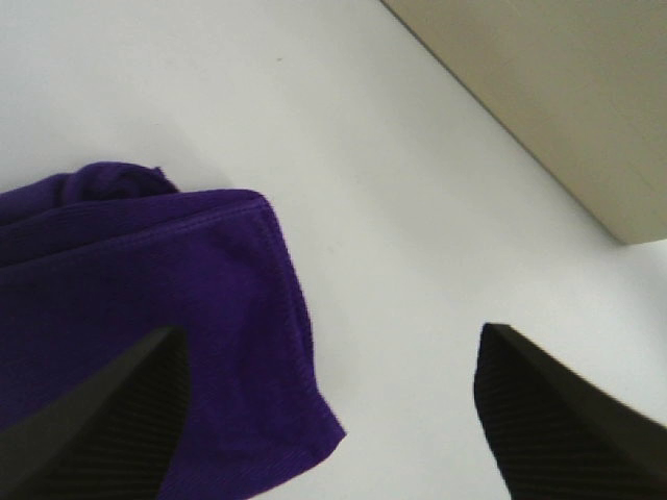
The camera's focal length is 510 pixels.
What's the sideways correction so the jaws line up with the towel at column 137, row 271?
Approximately 8.3 cm to the left.
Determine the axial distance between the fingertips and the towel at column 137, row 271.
Around 10.2 cm forward.
